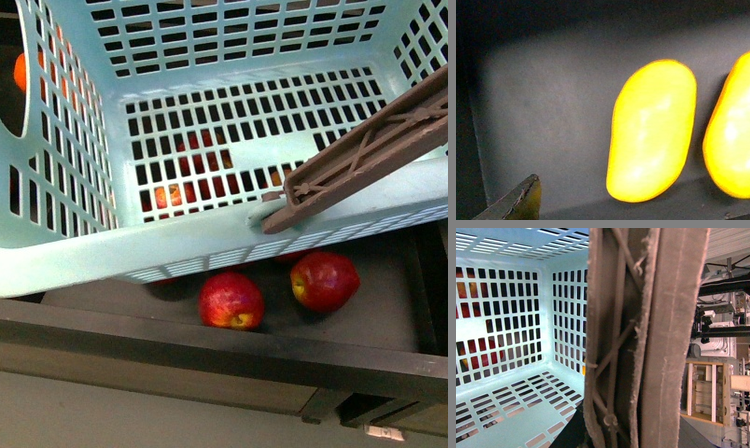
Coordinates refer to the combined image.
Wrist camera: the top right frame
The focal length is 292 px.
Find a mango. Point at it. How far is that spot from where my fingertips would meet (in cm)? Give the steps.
Where the fingertips would meet: pixel (658, 187), depth ≈ 10.0 cm
Mango: pixel (653, 130), depth ≈ 18.1 cm
Ahead = object depth - fingertip depth = 18.1 - 10.0 = 8.1 cm
Right of the fingertips ≈ 0.3 cm
Down from the fingertips ≈ -1.8 cm
Distance = sqrt(ahead^2 + right^2 + down^2) = sqrt(8.1^2 + 0.3^2 + (-1.8)^2) = 8.3 cm
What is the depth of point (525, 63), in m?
0.225
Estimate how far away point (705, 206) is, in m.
0.206
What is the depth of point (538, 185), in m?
0.096
